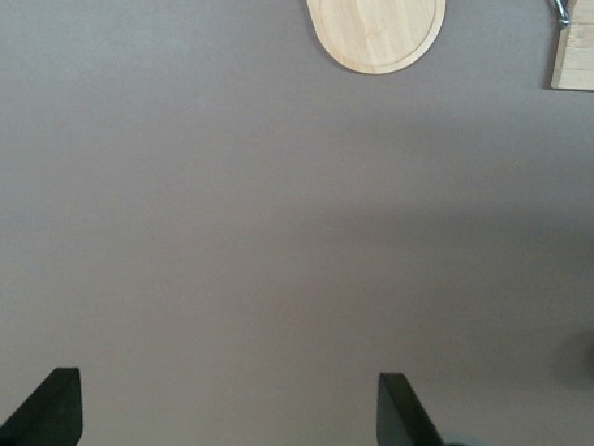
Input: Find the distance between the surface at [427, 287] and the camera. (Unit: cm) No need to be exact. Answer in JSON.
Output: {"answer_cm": 62}
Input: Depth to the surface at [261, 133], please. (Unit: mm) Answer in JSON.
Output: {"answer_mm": 560}
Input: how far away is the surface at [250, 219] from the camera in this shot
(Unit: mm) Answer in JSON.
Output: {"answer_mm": 589}
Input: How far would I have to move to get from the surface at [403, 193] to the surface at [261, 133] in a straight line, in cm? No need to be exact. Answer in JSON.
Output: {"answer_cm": 18}
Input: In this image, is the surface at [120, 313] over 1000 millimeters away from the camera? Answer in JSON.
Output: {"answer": false}
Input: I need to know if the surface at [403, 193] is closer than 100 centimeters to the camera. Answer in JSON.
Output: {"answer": true}
